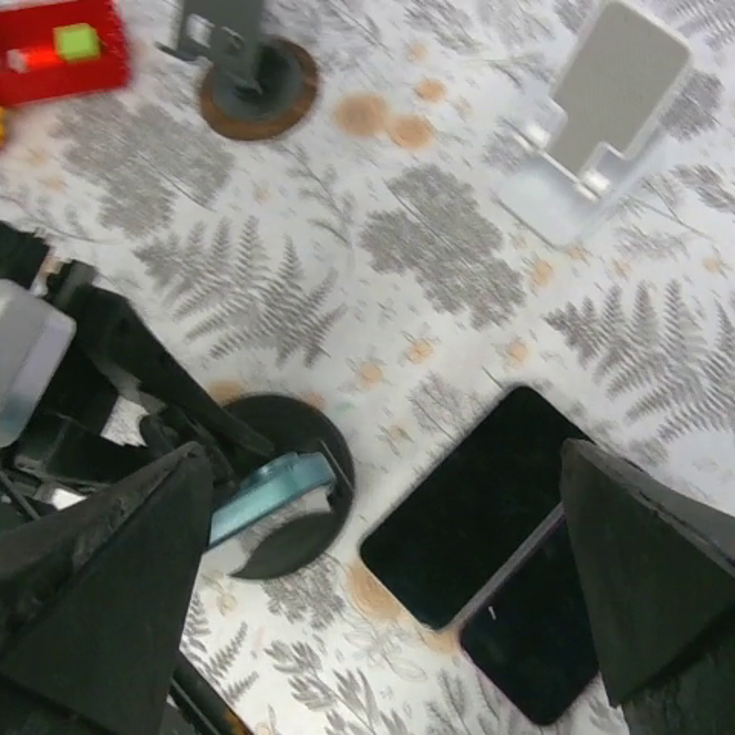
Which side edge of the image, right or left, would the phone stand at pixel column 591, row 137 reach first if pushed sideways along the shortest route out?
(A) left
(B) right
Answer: B
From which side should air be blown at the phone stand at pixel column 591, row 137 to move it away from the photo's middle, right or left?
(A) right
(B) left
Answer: B
